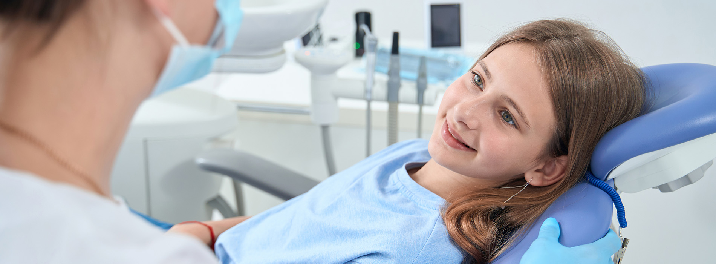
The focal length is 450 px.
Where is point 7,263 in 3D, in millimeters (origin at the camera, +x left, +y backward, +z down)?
(270, -344, 101)

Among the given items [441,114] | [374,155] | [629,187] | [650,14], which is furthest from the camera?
[650,14]

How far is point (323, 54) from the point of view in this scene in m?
1.27

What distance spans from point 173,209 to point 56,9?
3.57 feet

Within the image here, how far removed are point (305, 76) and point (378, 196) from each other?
1183mm

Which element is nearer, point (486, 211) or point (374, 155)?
point (486, 211)

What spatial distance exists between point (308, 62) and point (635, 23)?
1337 mm

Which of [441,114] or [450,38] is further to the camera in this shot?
[450,38]

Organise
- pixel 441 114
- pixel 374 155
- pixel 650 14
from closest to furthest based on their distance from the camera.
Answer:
pixel 441 114
pixel 374 155
pixel 650 14

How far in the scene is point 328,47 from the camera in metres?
1.56

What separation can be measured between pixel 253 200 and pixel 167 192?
0.63m

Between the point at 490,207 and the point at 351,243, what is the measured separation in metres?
0.25

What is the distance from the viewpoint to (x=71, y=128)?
1.25 feet

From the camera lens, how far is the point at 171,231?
2.95ft

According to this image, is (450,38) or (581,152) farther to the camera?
(450,38)

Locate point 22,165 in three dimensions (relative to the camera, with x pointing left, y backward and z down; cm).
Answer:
(28, -37, 3)

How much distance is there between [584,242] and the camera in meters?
0.65

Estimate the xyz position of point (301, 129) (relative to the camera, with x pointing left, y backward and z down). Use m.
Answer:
(0.22, -1.73, -0.01)

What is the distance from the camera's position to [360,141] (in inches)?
66.7

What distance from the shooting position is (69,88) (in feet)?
1.24

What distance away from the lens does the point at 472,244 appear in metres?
0.72

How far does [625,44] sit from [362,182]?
4.39 feet

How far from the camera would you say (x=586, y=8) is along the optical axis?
182 centimetres
